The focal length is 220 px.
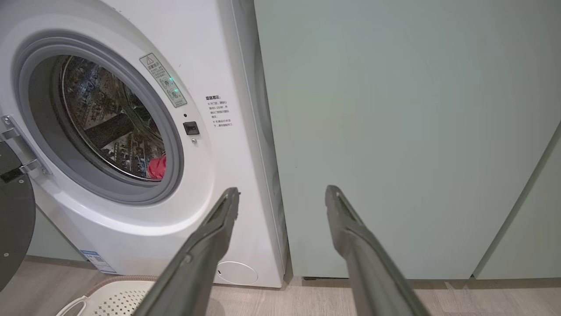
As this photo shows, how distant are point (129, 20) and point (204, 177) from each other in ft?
0.866

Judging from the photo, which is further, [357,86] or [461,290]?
[461,290]

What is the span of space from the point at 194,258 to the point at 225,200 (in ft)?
0.101

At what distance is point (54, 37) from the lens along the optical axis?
0.297 meters

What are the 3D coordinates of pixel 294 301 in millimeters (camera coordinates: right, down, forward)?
(37, 375, 560)

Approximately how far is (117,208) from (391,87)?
61.5 centimetres

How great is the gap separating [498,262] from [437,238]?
174 mm

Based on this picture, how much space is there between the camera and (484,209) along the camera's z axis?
370 mm

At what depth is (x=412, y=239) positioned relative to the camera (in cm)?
42.6

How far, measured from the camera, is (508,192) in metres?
0.347

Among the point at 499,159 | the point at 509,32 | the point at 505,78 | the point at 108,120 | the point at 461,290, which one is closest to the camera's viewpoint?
the point at 509,32

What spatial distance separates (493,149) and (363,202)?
0.686 ft

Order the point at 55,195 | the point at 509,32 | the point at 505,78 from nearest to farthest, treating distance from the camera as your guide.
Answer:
1. the point at 509,32
2. the point at 505,78
3. the point at 55,195

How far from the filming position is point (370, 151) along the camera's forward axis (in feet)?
1.087

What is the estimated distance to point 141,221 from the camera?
20.13 inches

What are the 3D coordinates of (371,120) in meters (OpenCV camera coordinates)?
(0.131, -0.056, 0.306)

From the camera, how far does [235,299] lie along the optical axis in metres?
0.583

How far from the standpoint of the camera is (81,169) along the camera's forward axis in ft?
1.534

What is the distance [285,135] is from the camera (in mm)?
331

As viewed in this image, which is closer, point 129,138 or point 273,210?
point 273,210

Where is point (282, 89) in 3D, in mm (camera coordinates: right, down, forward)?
(2, -96, 295)

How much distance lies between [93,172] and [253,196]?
1.316ft

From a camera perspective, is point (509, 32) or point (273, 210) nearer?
point (509, 32)
